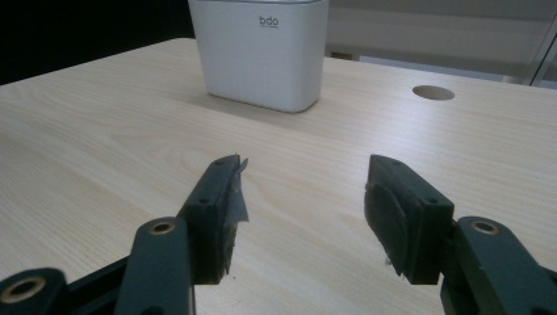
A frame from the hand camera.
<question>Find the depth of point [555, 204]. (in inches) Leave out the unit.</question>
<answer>7.7</answer>
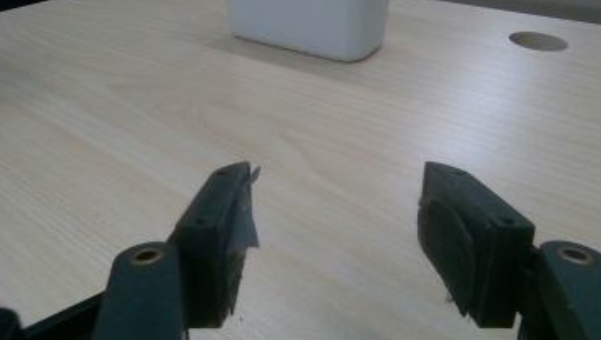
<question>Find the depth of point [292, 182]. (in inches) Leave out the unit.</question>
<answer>7.6</answer>
